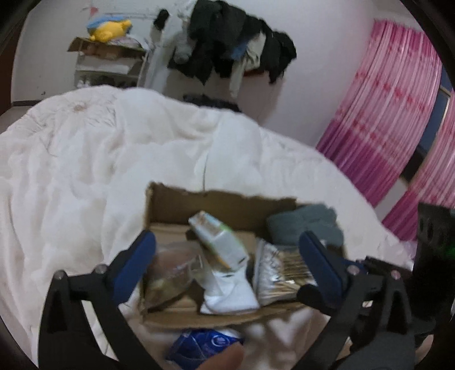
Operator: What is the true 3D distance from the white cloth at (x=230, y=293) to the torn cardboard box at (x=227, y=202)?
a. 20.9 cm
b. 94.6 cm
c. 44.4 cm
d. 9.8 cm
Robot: d
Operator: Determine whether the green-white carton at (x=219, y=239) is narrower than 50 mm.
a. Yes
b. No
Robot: a
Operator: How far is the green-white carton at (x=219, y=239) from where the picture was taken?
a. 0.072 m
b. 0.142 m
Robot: b
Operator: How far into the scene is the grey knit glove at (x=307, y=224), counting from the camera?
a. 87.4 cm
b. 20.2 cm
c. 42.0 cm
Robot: b
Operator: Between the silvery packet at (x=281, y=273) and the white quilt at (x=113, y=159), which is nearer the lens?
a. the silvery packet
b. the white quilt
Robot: a
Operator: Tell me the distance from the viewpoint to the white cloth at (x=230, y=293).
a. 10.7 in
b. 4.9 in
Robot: b
